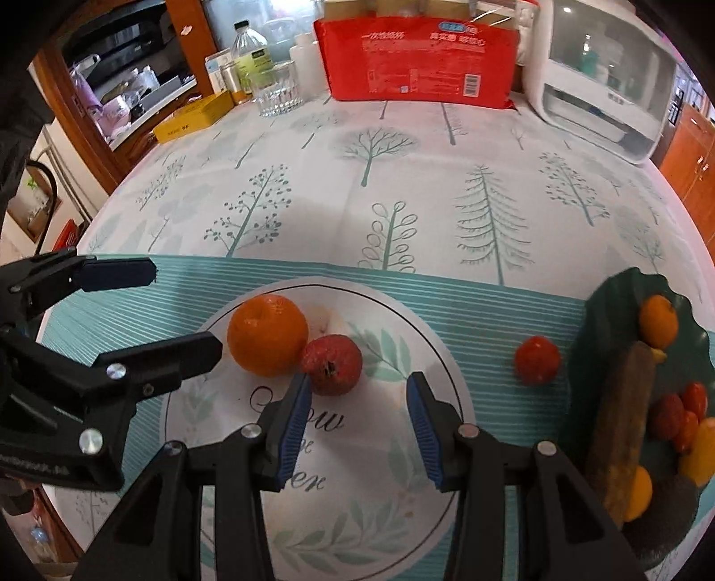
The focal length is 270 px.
Imagine wiping the image blank with a sideways stroke beginning at the left border. Does the small tomato at pixel (536, 360) vanish ahead of the centre point?
no
Putting the red fruit at pixel (331, 364) into the spot the small tomato at pixel (536, 360) currently occupies means moving it which way in the image, left or right?
right
